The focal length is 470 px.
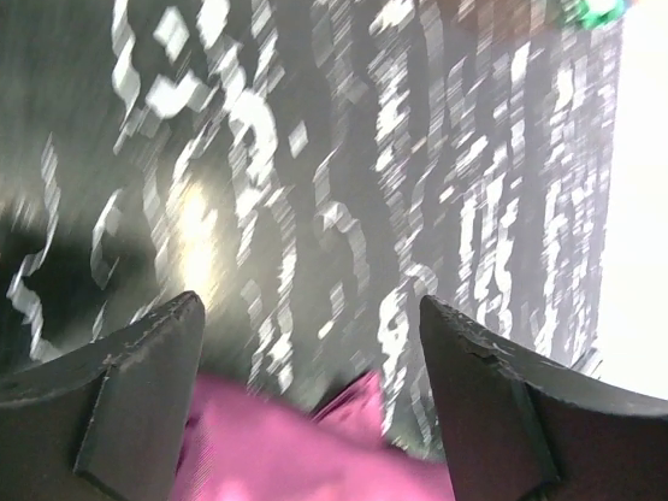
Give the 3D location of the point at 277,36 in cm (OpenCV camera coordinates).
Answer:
(-2.4, -9.0, 19.6)

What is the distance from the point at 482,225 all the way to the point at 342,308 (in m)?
0.172

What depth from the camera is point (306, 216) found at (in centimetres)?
22.2

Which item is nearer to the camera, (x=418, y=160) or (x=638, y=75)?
(x=418, y=160)

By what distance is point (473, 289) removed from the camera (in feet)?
1.223

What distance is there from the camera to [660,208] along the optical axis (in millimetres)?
687

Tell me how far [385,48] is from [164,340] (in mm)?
207

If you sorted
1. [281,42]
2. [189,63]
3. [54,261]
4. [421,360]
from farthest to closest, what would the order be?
[421,360] → [281,42] → [189,63] → [54,261]

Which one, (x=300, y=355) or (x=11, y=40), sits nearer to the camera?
(x=11, y=40)

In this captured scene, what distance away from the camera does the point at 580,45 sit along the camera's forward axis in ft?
1.687

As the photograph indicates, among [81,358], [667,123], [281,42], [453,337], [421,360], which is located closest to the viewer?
[81,358]

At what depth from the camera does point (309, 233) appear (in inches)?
8.87

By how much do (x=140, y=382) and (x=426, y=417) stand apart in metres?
0.283

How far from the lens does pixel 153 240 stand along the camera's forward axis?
0.165 metres

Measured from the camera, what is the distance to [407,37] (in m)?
0.268

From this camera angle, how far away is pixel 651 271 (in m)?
0.707

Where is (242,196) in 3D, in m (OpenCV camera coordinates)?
(-0.038, -0.022, 0.193)

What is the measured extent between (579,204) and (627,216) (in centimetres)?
19.7

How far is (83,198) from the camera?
0.145 metres

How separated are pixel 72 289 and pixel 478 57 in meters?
0.305

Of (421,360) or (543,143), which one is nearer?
(421,360)

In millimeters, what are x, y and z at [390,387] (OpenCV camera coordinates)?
(35, 86, 297)

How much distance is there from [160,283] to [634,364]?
0.803 metres
